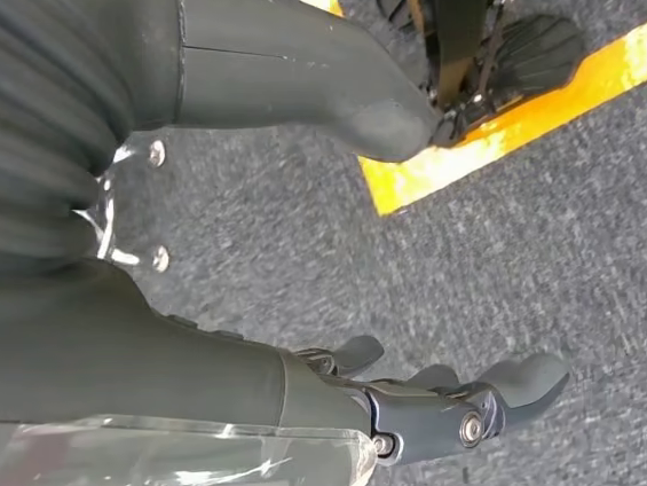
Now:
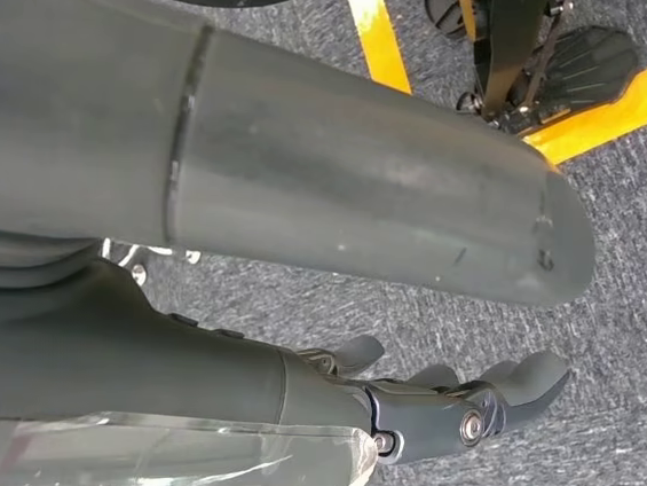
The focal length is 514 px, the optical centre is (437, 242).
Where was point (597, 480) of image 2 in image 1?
[570, 450]
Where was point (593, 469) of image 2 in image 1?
[566, 439]
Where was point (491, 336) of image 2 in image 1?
[462, 320]
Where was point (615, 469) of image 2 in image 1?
[586, 437]
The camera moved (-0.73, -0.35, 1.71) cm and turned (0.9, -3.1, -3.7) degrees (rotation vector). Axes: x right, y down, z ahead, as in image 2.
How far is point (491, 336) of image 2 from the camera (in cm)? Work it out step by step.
In image 1: (462, 320)
Lens distortion: small
With the camera's turn undone = (462, 320) rotated by (-0.9, 3.1, 3.7) degrees = (485, 331)
Parallax in x = 485 - 491 = -6 px, too small to triangulate
Depth by eye ≈ 60.0 cm
